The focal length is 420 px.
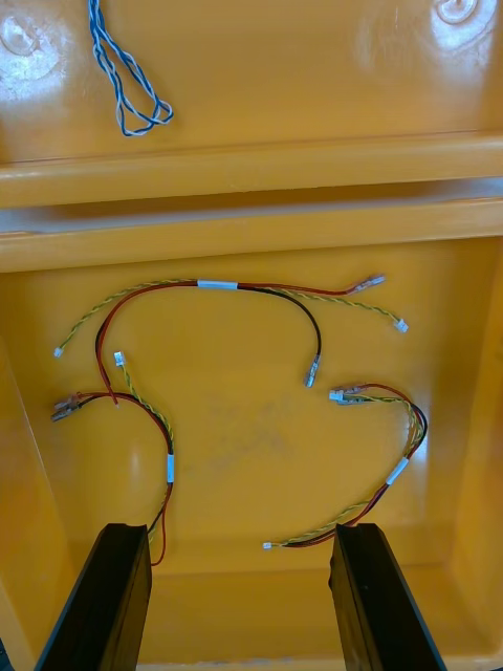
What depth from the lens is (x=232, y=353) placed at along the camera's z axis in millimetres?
259

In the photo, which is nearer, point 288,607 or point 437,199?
point 437,199

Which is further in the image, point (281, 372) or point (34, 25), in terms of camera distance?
point (281, 372)

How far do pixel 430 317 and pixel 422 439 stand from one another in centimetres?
8.8

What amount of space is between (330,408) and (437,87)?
0.190 meters

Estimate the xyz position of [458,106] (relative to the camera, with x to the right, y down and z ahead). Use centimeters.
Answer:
(11.0, -11.6, 20.8)

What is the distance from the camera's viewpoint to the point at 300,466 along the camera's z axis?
29.2 cm

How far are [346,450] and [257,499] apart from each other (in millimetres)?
75

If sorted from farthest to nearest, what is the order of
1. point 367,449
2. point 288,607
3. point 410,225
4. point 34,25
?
point 288,607 > point 367,449 > point 34,25 > point 410,225

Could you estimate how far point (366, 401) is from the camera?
0.891ft

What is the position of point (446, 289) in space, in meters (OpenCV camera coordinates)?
(0.121, -0.027, 0.244)

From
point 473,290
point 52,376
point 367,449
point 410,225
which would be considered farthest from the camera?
point 367,449

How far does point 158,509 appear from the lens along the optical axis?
0.307 meters

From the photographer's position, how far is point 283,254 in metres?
0.235

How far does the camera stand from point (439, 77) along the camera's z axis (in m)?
0.203

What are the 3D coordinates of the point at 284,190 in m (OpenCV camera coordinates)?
(0.017, -0.060, 0.172)

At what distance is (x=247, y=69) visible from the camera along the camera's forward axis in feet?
0.658

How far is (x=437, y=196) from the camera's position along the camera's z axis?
0.565ft

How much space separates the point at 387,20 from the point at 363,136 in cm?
5.0

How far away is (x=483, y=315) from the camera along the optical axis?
251 mm

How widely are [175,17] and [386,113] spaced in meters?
0.112

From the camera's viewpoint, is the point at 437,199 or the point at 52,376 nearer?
the point at 437,199
